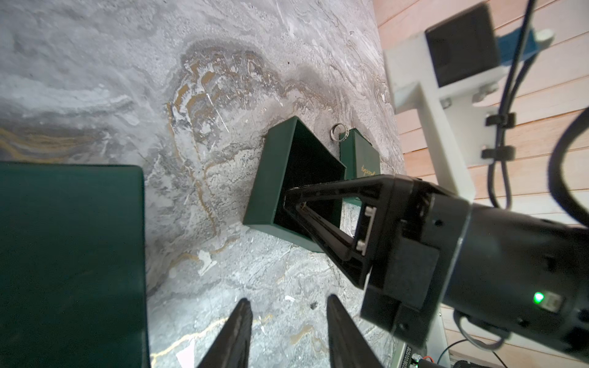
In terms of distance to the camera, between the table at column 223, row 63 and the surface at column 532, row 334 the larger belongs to the table at column 223, row 63.
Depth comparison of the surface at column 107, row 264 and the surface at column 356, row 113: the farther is the surface at column 356, row 113.
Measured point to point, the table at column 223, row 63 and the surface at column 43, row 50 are 9.2 centimetres apart.
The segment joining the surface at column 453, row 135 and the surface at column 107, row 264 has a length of 15.6 centimetres.
